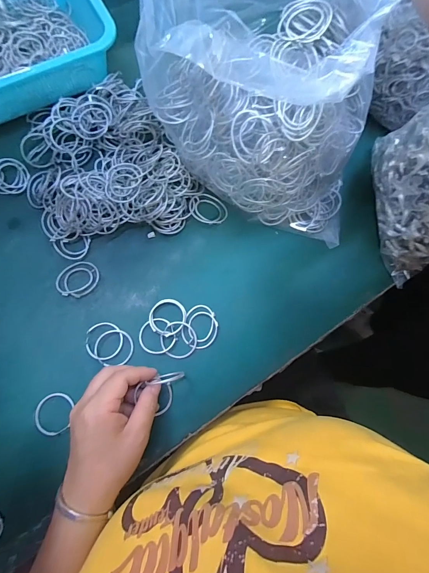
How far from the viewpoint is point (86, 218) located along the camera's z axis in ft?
1.145

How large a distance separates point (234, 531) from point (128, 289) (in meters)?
0.253

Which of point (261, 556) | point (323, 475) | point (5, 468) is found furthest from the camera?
point (5, 468)

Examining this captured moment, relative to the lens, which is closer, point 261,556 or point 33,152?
point 261,556

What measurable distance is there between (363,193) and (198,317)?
0.261 meters

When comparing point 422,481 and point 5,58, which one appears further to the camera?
point 5,58

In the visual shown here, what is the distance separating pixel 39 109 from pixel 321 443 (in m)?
0.498

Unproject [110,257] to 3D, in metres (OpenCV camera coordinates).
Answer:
(-0.123, -0.035, 0.365)

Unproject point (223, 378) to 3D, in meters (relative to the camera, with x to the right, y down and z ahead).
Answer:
(0.010, 0.106, 0.356)

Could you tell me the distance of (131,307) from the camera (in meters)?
0.352

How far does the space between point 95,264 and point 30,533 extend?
0.273m

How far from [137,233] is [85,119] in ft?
0.492

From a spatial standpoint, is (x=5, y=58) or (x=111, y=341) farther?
(x=5, y=58)

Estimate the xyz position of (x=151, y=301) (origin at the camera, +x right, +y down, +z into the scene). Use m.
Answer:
(-0.073, 0.018, 0.356)

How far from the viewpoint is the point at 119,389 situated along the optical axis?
0.278 m

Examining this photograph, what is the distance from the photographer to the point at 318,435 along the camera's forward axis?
0.230 metres

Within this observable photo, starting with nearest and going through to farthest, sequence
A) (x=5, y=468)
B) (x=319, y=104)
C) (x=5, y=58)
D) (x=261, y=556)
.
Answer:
(x=261, y=556)
(x=319, y=104)
(x=5, y=468)
(x=5, y=58)

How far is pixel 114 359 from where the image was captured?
1.100 feet

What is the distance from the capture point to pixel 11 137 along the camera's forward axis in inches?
15.90

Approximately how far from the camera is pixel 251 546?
16.7 cm

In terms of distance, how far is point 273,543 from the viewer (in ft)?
0.557

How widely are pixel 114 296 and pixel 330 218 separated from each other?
28.1cm

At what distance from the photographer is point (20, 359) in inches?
13.20
